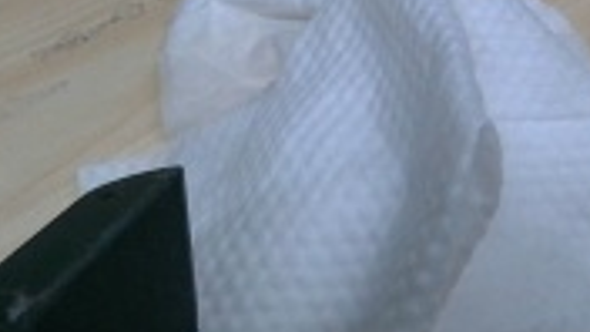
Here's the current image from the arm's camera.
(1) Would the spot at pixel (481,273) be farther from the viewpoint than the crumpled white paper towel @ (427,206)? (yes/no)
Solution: yes
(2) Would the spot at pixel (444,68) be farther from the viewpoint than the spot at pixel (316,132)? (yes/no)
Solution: no
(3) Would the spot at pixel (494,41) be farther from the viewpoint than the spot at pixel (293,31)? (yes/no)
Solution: no
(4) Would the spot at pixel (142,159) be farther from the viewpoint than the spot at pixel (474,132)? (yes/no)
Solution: yes
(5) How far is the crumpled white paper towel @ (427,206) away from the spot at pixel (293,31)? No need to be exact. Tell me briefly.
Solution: Around 8 cm, point to point.
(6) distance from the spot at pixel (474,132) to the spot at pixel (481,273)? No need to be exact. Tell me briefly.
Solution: Around 4 cm.
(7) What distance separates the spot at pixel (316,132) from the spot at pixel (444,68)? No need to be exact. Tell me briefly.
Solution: roughly 3 cm
